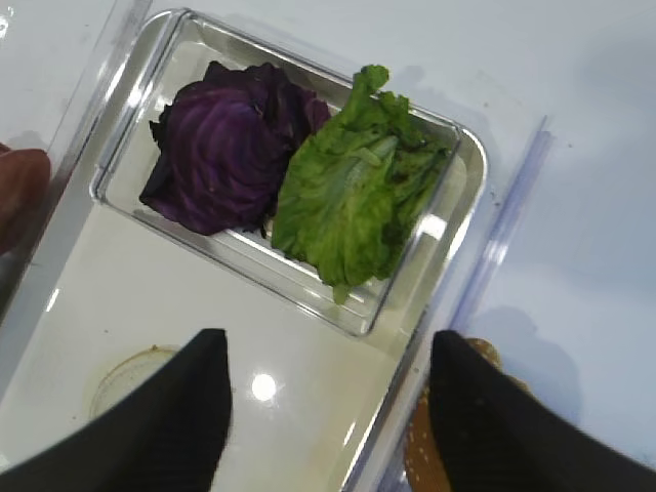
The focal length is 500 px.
Q1. Camera frame question: should the TCP go up or down to point at the purple cabbage near (229, 135)?
A1. up

Q2. Measured only along the gripper's pointing direction, how far away from the fingertips is the purple cabbage near (229, 135), in cm? Just the number.
A2. 20.8

Q3. Left or right: which way must the jaws travel to line up with the purple cabbage near (229, 135)?
A3. left

